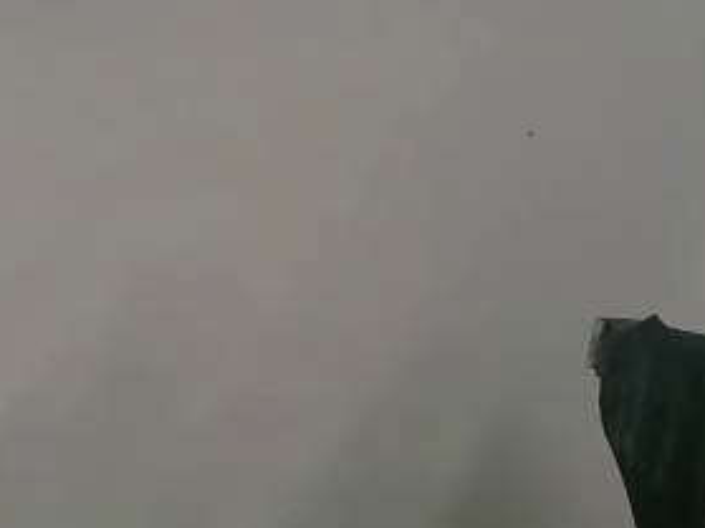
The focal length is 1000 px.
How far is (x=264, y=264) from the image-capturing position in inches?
6.52

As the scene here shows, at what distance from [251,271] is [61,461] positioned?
0.145 ft

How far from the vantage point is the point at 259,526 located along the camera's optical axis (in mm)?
140

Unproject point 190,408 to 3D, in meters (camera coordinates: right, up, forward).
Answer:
(-0.024, -0.022, 0.150)

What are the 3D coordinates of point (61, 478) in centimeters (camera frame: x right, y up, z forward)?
(-4.2, -3.1, 14.1)

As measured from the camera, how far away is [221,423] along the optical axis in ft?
0.488

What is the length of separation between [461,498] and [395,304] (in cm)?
3.4

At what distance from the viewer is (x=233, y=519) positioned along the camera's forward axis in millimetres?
140

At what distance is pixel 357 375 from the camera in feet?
0.506

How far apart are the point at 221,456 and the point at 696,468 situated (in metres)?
0.076

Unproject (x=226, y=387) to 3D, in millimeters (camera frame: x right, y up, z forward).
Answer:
(-19, -19, 152)

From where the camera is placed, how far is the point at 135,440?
146 millimetres

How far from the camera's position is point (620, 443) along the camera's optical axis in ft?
0.328

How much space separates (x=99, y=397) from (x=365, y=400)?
0.132 ft

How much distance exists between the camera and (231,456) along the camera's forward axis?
0.479ft

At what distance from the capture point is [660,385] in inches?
3.67
